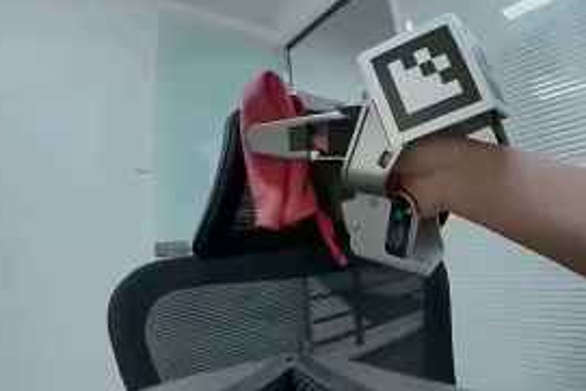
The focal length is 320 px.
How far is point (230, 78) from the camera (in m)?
1.943
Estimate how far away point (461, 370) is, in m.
1.139
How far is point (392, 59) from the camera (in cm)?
18.5
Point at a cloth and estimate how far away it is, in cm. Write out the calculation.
Pixel: (273, 173)
Opposite edges: (248, 183), (309, 166)
Apparent size = √((309 - 248)² + (183 - 166)²) = 63 px
Real size ≈ 5.3 cm
Depth = focal length × real size / apparent size = 320 × 5.3 / 63 = 26.9 cm
